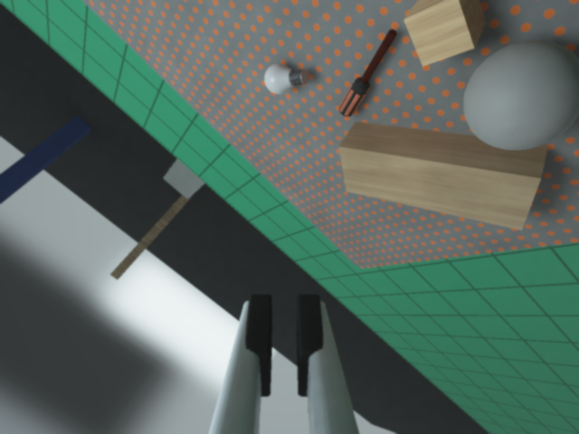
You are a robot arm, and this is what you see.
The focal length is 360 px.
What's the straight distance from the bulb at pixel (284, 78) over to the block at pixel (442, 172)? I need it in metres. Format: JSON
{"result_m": 0.163}
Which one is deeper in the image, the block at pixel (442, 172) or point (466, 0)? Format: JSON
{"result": "block at pixel (442, 172)"}
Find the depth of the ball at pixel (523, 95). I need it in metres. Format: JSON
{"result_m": 0.206}
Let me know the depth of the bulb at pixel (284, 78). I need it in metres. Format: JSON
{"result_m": 0.335}
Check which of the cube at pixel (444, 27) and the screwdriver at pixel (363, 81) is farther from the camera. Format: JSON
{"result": "screwdriver"}
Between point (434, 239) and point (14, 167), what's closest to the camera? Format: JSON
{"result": "point (434, 239)"}
